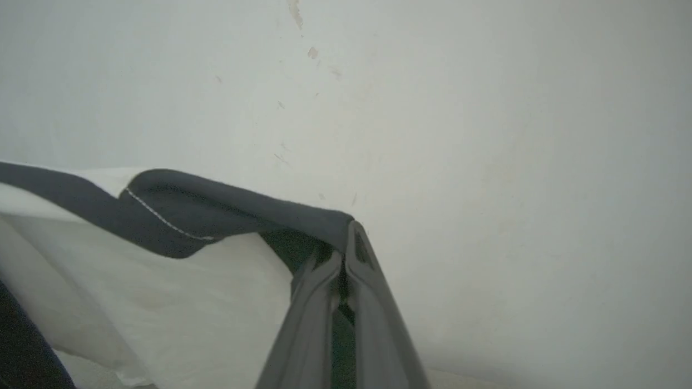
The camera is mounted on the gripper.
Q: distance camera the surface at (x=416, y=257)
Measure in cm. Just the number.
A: 52.9
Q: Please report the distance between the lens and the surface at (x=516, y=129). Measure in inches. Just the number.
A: 16.3
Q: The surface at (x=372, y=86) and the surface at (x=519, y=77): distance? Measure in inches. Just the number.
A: 8.5
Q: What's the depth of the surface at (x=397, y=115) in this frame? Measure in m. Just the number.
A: 0.449
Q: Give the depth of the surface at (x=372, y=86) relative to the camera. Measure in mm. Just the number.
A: 445
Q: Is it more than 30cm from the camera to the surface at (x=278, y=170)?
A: yes
